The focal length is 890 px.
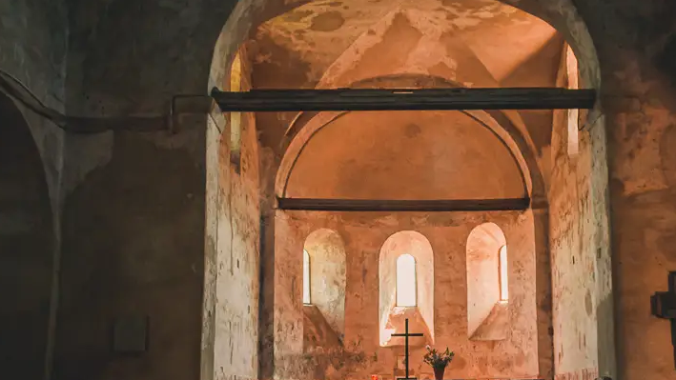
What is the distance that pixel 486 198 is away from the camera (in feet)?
53.9

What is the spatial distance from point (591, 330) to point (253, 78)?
6506mm

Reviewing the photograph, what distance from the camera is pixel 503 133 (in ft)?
51.2

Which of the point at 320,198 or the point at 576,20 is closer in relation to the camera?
the point at 576,20

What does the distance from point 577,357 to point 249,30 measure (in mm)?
6198

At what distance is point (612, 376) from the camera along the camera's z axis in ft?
28.3

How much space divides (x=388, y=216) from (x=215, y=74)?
24.8 feet

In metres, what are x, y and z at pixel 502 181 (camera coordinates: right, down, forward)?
(3.08, -0.16, 16.42)

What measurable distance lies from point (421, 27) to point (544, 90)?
4.07 meters

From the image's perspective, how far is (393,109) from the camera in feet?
32.7

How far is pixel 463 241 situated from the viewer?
16545mm

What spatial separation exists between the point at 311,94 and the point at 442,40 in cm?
452

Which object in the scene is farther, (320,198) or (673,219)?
(320,198)

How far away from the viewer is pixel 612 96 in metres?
9.13

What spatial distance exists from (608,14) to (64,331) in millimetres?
6485

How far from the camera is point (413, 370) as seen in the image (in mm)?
15627

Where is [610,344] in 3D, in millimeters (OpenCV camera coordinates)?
(2738, 1550, 8699)

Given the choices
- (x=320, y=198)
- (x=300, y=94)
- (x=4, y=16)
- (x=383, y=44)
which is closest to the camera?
(x=4, y=16)

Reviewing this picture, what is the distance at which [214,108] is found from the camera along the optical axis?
950 cm

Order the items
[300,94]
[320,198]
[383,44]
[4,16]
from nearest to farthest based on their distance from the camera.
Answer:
[4,16], [300,94], [383,44], [320,198]

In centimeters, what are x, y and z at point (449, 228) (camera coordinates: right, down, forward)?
(210, 72, 1659)

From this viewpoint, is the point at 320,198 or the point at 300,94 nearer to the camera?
the point at 300,94

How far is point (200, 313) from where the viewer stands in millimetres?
8894
